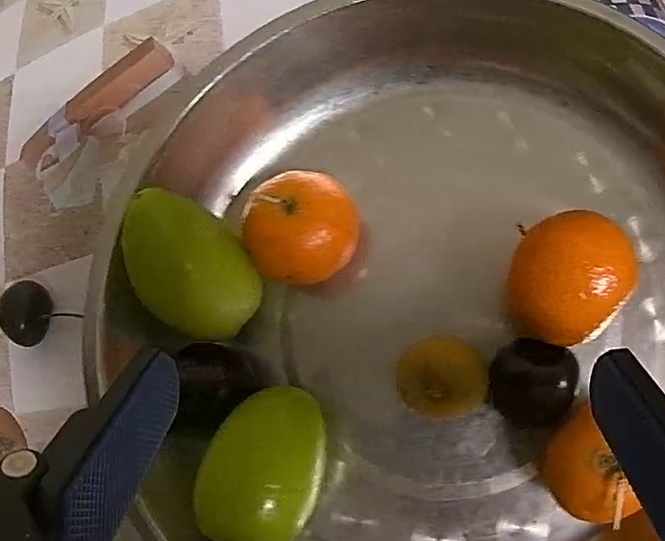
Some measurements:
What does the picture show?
A gripper is over a shiny metal bowl holding green, orange, yellow and dark fruits on a patterned tablecloth.
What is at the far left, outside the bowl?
It is a small, dark, round fruit with a thin stem.
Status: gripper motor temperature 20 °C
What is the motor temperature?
The gripper motor temperature is 20 °C.
How far apart, point to point, are the point at x=344, y=207 and the small yellow fruit @ x=441, y=375?
Approx. 6 centimeters.
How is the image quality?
Slightly soft, with bright reflections
